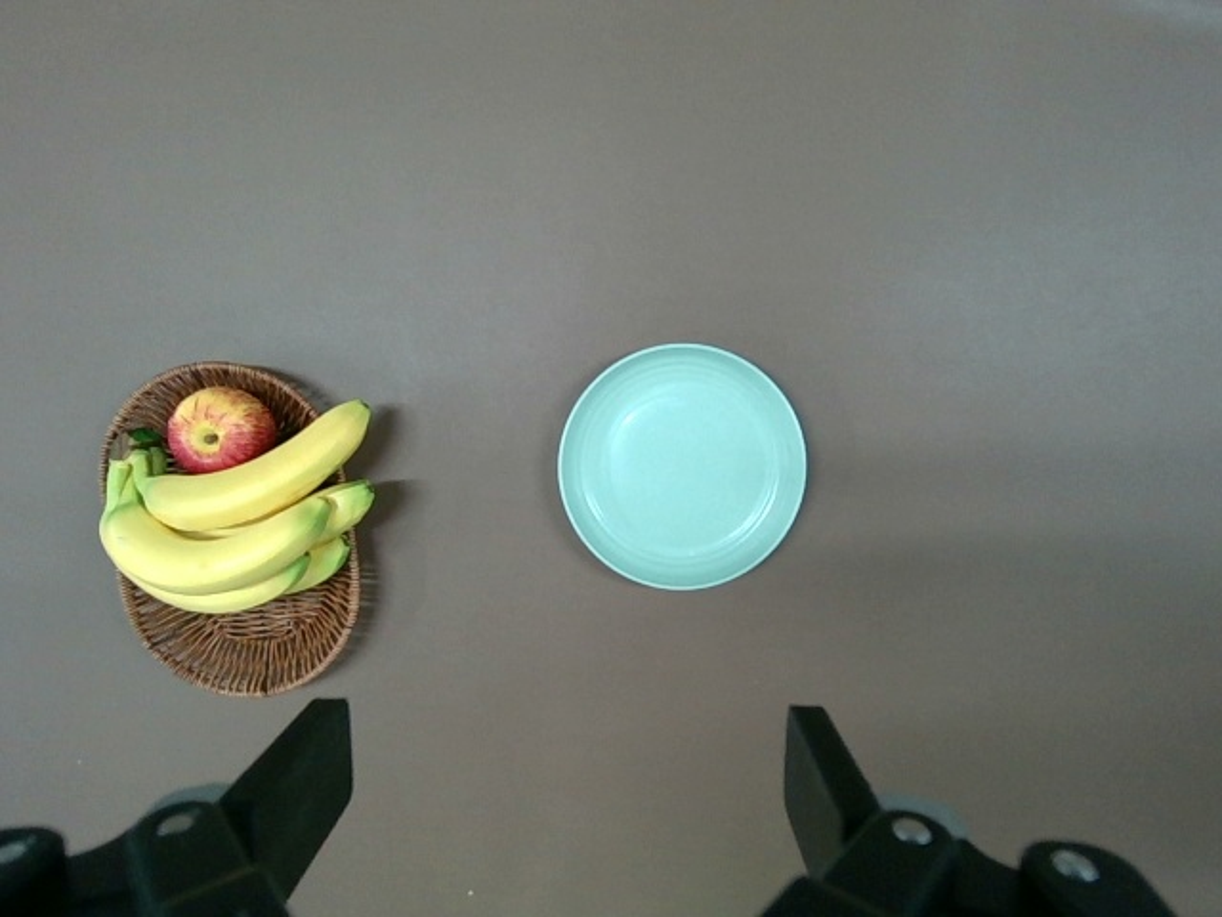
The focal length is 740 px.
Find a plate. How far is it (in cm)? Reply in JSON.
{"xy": [680, 463], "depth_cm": 61.1}
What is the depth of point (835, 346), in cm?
60.1
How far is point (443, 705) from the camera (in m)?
0.647
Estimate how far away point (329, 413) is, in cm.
56.6
